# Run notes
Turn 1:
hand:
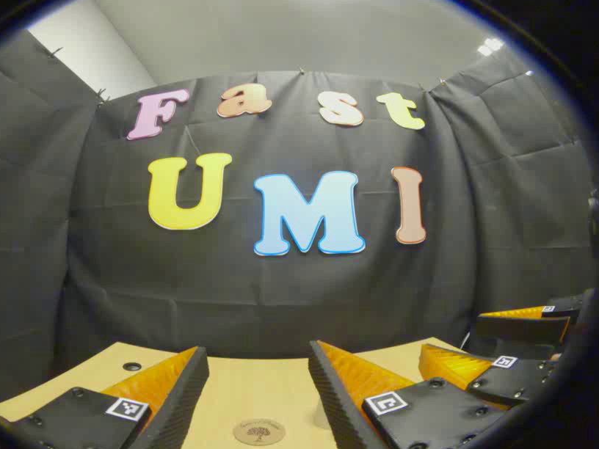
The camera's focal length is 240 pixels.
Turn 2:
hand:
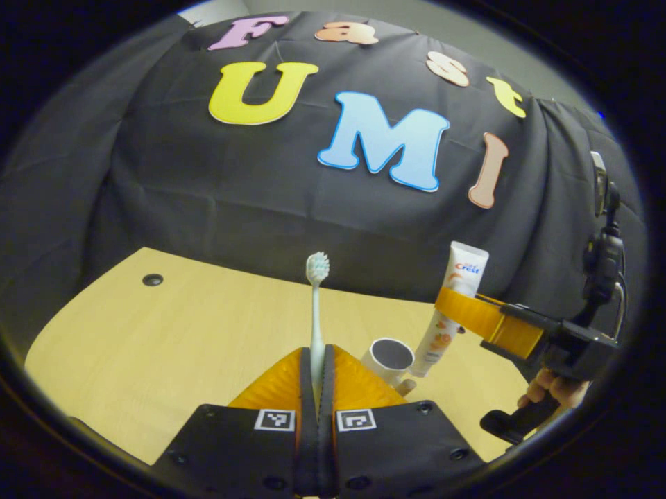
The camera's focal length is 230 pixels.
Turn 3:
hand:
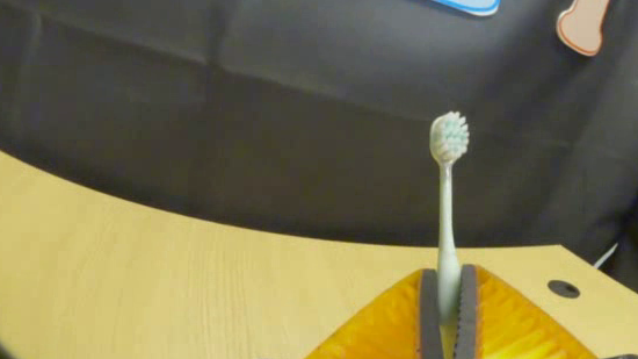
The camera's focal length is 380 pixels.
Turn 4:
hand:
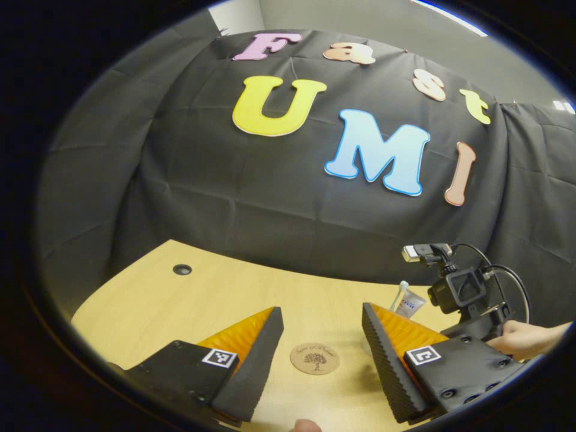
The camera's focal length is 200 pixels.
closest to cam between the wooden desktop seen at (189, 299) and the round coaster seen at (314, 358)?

the round coaster

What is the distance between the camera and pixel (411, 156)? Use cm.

64.7 centimeters

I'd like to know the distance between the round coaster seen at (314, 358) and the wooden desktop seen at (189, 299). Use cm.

34.7 centimeters

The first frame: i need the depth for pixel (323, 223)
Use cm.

64.3 centimeters

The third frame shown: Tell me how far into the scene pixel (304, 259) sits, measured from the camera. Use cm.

48.7 centimeters

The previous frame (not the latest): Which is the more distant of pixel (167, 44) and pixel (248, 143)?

pixel (248, 143)

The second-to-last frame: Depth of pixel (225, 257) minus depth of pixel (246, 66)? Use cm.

-7.5 centimeters

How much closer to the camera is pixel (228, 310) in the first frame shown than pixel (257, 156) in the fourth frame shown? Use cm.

13.5 centimeters

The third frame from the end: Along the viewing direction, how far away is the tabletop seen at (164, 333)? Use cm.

32.8 centimeters

